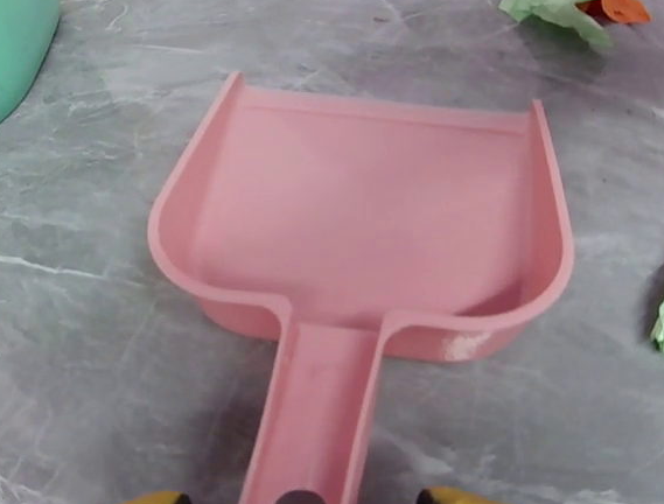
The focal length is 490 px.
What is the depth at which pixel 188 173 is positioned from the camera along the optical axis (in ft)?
0.611

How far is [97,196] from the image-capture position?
20.4 centimetres

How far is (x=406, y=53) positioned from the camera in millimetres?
241

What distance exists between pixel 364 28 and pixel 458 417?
211 mm

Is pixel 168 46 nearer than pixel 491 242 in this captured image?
No

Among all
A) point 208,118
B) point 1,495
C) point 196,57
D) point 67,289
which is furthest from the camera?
point 196,57

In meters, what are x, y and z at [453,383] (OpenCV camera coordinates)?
(0.039, 0.041, 0.149)

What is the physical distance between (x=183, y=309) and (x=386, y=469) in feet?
0.293

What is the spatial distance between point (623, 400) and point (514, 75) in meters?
0.166

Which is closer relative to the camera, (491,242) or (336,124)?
(491,242)

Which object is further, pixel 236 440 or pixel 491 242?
pixel 491 242

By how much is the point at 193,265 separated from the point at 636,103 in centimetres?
23.6

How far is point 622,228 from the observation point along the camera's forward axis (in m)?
0.175

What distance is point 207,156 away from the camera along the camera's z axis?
199 millimetres

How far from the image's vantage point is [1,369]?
16.0 cm

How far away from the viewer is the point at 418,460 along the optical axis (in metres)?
0.137

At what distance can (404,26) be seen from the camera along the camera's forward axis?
0.839 feet

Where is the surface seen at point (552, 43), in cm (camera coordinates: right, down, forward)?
(12.9, -12.1, 24.4)

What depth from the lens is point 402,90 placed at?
224 mm

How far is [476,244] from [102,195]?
16.1 cm

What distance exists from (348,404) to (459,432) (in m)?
0.043

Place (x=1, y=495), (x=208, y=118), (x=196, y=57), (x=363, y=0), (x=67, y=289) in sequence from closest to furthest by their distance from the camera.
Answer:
(x=1, y=495) < (x=67, y=289) < (x=208, y=118) < (x=196, y=57) < (x=363, y=0)

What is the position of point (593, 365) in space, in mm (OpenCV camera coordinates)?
(90, 38, 147)
